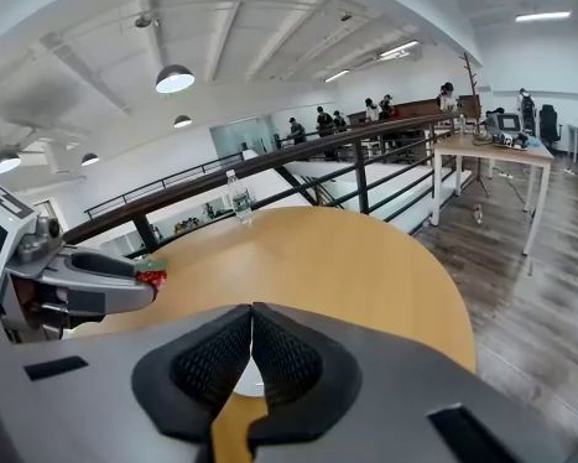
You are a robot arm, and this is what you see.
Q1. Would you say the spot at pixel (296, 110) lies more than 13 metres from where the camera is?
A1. nope

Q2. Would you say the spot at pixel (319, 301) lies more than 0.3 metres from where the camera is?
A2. yep

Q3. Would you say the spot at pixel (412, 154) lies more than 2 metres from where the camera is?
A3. yep

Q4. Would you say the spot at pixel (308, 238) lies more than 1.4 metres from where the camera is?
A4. nope

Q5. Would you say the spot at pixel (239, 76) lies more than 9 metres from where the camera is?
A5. nope

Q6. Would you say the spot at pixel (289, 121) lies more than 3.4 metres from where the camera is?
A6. yep

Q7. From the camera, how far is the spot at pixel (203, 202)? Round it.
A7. 5.0 metres

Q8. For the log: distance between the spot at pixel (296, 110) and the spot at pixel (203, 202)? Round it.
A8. 4.5 metres

